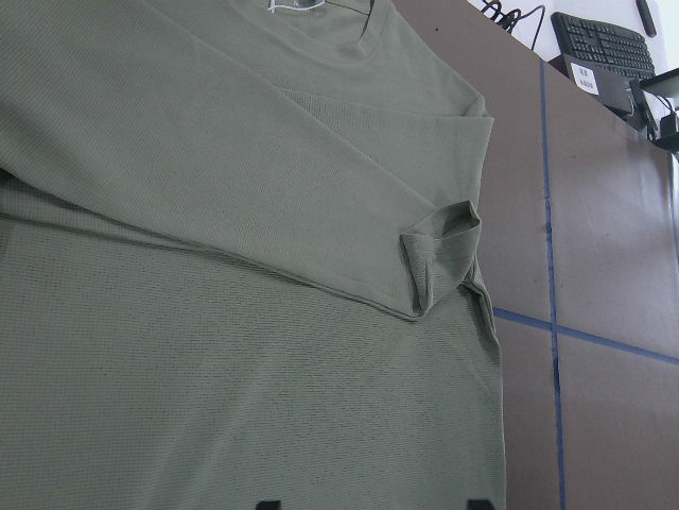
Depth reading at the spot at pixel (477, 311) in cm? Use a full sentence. The camera depth at the spot at pixel (477, 311) is 51.9 cm.
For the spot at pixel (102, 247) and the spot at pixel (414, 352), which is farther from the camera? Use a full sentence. Checking the spot at pixel (102, 247) against the spot at pixel (414, 352), the farther from the camera turns out to be the spot at pixel (414, 352).
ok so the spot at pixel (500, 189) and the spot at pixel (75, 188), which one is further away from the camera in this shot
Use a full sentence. Of the spot at pixel (500, 189) and the spot at pixel (75, 188), the more remote from the camera is the spot at pixel (500, 189).
